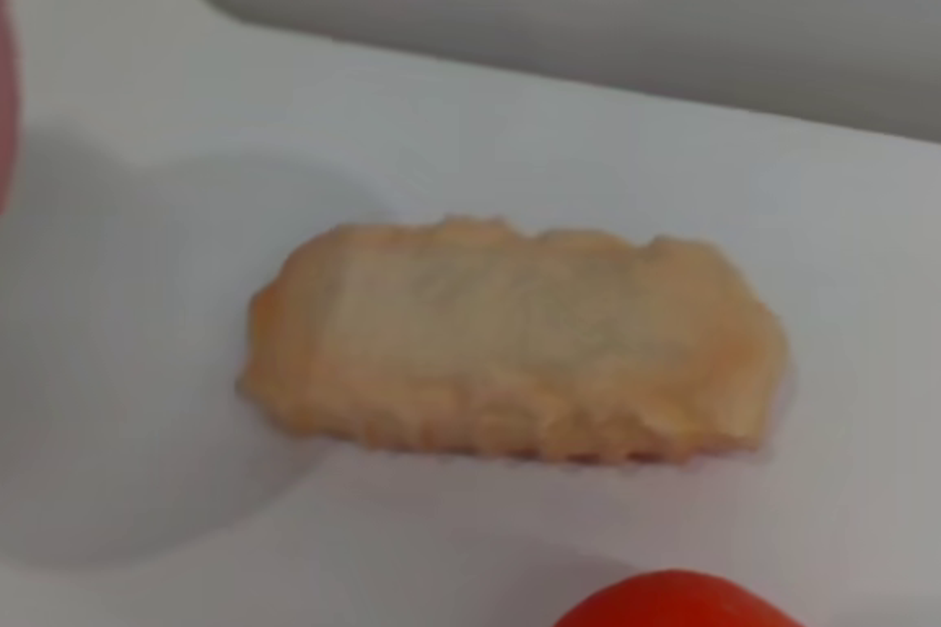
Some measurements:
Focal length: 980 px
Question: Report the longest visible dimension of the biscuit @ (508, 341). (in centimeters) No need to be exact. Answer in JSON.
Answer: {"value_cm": 15}

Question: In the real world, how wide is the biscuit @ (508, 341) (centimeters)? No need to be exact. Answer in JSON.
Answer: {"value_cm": 6}

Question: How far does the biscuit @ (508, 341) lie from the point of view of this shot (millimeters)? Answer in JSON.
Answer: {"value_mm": 263}

